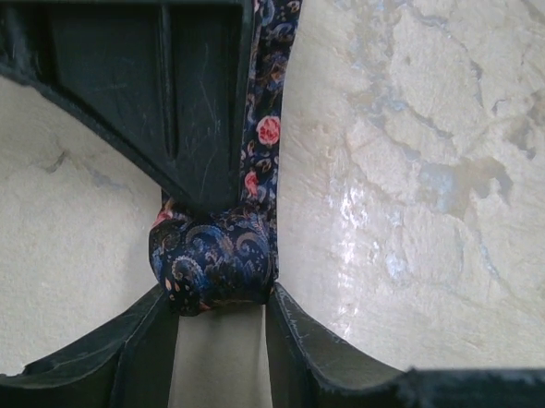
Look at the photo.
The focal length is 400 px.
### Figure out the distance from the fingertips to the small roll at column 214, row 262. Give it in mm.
Close to 24 mm.

